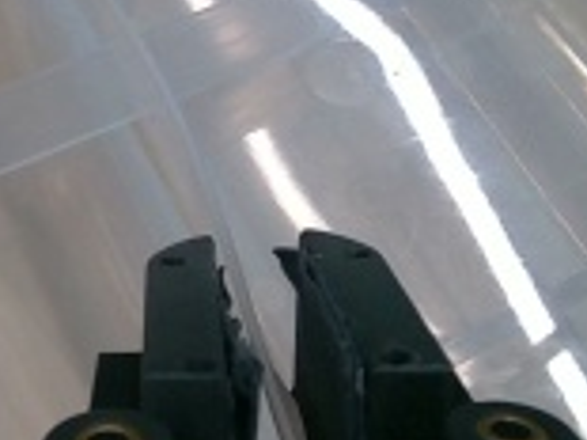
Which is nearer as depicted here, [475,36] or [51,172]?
[51,172]

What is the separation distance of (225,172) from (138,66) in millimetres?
63

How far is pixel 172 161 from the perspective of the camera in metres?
0.33

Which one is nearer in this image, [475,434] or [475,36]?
[475,434]

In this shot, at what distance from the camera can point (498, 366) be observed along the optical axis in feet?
0.99

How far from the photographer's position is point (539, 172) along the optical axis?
34.2cm

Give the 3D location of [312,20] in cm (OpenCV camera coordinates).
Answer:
(0.7, -8.6, 36.2)

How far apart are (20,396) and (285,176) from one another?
5.14 inches

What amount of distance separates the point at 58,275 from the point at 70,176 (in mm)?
42

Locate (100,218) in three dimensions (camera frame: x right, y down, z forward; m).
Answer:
(-0.075, -0.001, 0.310)

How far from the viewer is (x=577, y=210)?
0.34 meters

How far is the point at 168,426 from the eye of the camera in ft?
0.23

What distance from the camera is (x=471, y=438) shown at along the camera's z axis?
7.3 cm

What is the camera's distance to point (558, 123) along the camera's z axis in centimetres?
35.5

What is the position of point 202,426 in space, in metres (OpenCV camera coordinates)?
(-0.009, 0.020, 0.078)

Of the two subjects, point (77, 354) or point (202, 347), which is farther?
point (77, 354)

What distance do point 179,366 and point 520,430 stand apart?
3.2cm

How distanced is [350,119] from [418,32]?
5.6cm

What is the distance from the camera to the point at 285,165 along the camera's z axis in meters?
0.33

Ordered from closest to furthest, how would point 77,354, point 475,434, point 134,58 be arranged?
1. point 475,434
2. point 77,354
3. point 134,58

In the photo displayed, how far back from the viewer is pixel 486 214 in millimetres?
330

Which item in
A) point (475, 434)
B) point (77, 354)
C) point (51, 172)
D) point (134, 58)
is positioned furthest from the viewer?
point (134, 58)
